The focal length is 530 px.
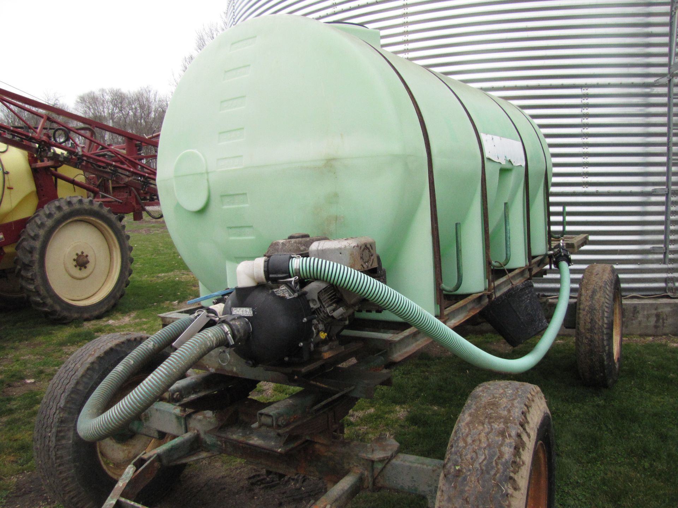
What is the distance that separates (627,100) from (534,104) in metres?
1.13

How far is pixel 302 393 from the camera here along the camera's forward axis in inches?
98.2

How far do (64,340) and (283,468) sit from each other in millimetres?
5308

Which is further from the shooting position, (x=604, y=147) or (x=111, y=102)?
(x=111, y=102)

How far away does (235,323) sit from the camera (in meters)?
2.06

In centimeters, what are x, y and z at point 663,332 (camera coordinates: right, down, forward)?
(403, 98, 653)

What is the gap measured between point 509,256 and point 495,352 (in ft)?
7.99

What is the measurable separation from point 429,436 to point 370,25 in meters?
5.61

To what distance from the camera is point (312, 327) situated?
2178 millimetres

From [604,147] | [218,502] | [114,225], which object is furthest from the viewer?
[114,225]

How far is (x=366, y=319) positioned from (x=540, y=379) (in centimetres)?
286

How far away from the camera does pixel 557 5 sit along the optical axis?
21.5 feet

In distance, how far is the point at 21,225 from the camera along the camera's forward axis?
7.39 metres

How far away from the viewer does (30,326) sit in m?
7.45

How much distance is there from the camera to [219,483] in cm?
357

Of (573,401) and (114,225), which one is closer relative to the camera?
(573,401)

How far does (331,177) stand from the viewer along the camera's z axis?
2.55 metres

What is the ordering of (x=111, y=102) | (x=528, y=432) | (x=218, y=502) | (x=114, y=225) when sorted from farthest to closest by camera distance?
(x=111, y=102)
(x=114, y=225)
(x=218, y=502)
(x=528, y=432)

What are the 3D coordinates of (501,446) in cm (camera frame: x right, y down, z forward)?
(59, 70, 192)

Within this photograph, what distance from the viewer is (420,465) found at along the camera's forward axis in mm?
2232

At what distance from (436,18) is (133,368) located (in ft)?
20.5

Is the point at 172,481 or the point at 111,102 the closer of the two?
the point at 172,481

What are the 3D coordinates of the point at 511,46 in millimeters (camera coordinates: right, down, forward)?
(2235, -2692, 6801)
